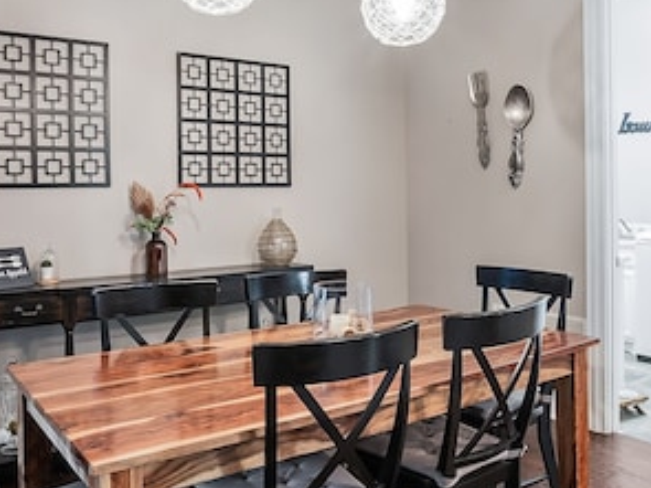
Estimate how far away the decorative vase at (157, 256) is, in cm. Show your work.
Edges: (156, 232), (156, 281)
True span ≈ 25.7 cm
Span in pixels = 281 − 232 = 49 px
Focal length ≈ 690 px
Depth = focal length × true span / span in pixels = 690 × 25.7 / 49 = 361.9 cm
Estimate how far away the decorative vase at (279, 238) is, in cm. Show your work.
Edges: (277, 209), (277, 267)
True span ≈ 34.6 cm
Span in pixels = 267 − 209 = 58 px
Depth = focal length × true span / span in pixels = 690 × 34.6 / 58 = 411.6 cm
